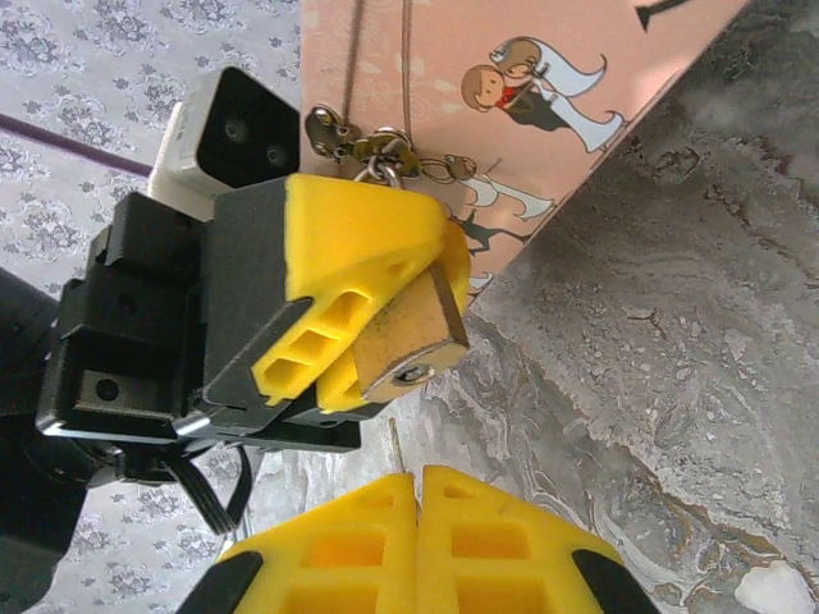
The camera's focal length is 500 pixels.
Rotating the picture 90 degrees counterclockwise, which would sit farther right, the blocky brass padlock or the thin silvery key @ (396, 445)? Return JSON.
=> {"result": "the thin silvery key"}
Does the blocky brass padlock fall short of being as close to the camera as the thin silvery key @ (396, 445)? Return JSON.
=> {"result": "no"}
If the camera may only move in a straight line, which of the thin silvery key @ (396, 445) or the blocky brass padlock is the shorter trip to bump? Return JSON.
=> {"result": "the blocky brass padlock"}
